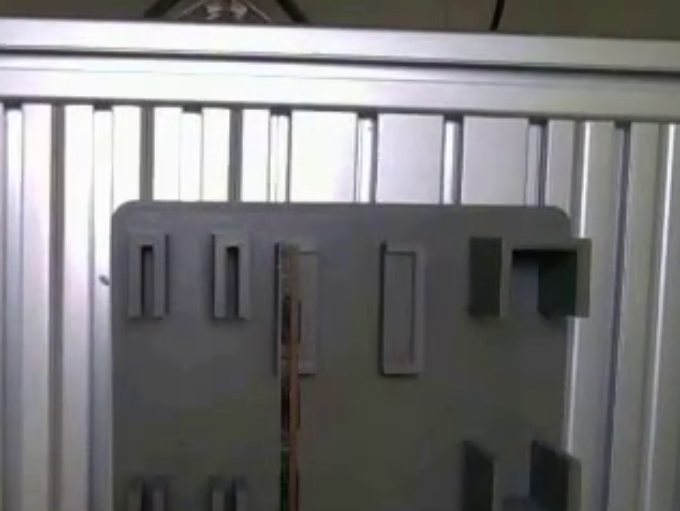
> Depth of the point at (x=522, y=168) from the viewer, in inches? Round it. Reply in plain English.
The point at (x=522, y=168) is at a depth of 16 in.
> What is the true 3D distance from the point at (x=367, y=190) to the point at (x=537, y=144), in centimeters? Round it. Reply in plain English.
The straight-line distance between the point at (x=367, y=190) and the point at (x=537, y=144) is 8 cm.
